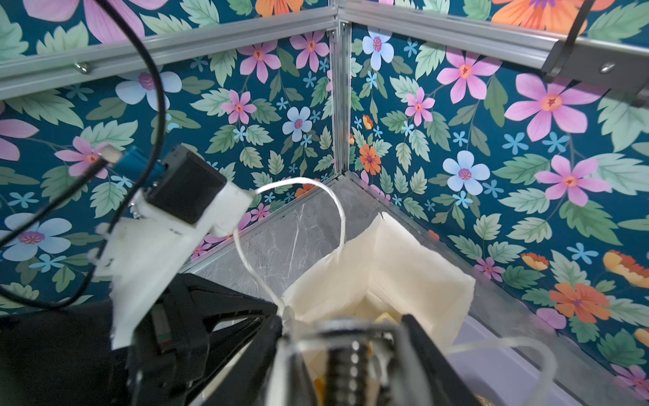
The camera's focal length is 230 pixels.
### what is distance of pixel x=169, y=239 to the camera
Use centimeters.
12.3

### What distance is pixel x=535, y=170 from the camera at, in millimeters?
354

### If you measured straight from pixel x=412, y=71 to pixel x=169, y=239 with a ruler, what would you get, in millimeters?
455

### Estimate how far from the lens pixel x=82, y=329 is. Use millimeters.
109

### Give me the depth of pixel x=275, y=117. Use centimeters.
53.6

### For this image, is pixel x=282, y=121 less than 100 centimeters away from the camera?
Yes

